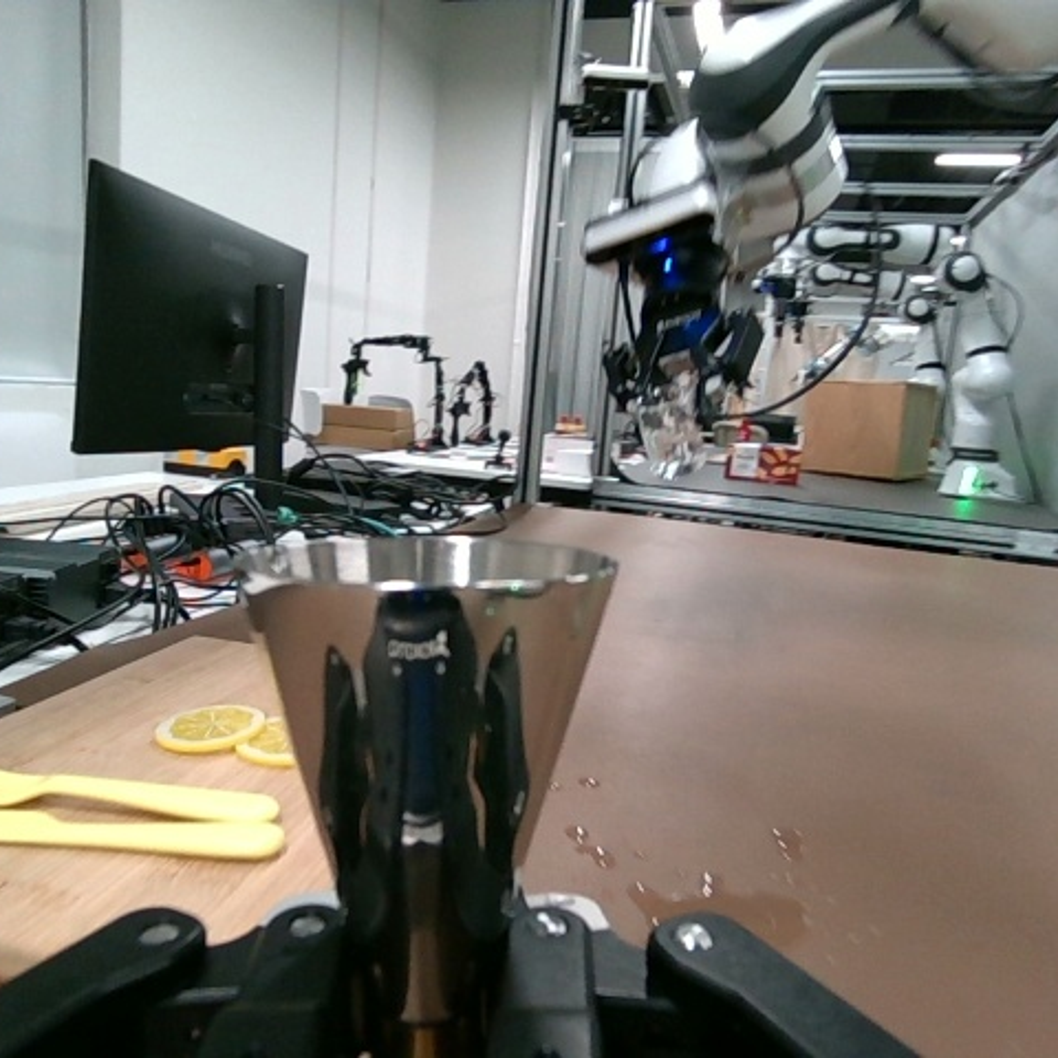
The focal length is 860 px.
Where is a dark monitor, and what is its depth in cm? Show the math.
Pixel: (190, 298)
Opposite edges: (171, 447), (199, 209)
Apparent size = √((199 − 171)² + (447 − 209)²) = 240 px
Actual size ≈ 30.8 cm
Depth = focal length × actual size ÷ apparent size = 860 × 30.8 ÷ 240 = 110.4 cm
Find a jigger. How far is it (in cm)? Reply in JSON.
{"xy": [430, 655], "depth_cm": 9.4}
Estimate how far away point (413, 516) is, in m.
1.392
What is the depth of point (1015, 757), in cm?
56.4
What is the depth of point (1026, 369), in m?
2.601
